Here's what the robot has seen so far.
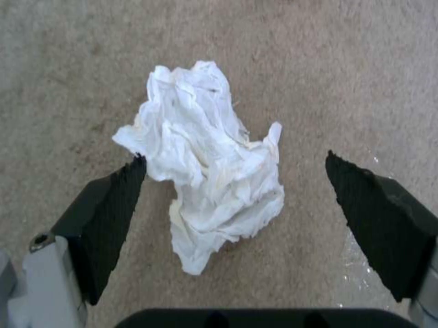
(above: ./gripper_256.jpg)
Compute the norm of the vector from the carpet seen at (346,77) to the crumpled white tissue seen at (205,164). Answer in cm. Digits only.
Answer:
15.6
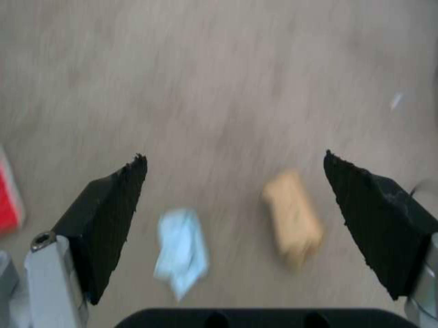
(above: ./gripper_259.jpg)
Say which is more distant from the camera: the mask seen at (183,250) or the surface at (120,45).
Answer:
surface at (120,45)
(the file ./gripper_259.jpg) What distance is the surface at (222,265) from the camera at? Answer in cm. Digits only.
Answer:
49.4
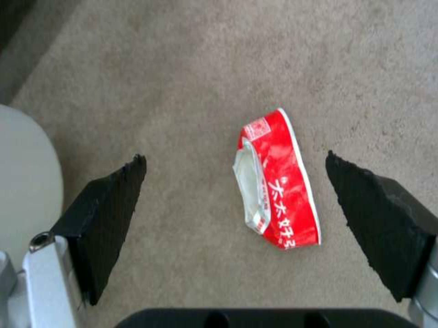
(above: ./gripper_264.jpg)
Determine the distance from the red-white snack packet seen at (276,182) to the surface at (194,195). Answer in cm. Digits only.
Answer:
13.9
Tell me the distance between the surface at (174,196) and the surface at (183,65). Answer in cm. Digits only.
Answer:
19.2
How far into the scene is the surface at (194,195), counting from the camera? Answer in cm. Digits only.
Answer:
38.2
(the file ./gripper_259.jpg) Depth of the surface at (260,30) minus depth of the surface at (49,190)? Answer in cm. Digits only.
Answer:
14.8
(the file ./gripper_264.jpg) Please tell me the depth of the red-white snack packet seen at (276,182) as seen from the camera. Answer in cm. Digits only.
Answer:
33.3
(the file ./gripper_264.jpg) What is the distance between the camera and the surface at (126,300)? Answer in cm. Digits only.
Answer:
37.4
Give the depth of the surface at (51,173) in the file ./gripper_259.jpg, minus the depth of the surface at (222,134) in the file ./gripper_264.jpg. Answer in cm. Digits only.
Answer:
11.7
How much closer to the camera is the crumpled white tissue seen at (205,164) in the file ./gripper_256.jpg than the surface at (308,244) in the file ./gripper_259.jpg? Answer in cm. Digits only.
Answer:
34.8
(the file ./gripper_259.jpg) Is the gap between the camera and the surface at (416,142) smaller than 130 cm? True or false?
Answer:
True.
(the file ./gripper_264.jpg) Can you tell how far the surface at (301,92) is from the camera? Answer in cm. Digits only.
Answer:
37.1
